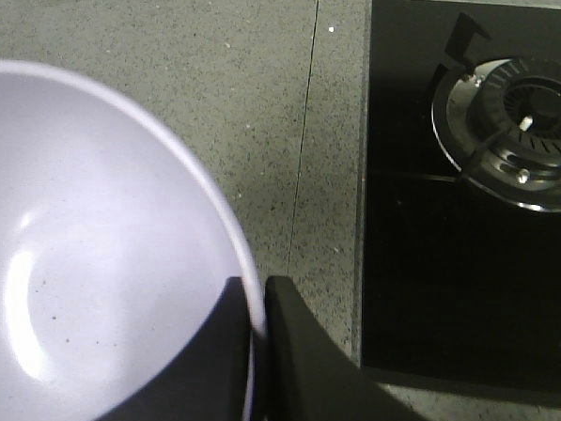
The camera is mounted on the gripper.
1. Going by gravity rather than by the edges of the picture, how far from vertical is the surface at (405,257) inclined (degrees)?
Approximately 89°
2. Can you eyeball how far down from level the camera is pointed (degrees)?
Approximately 62°
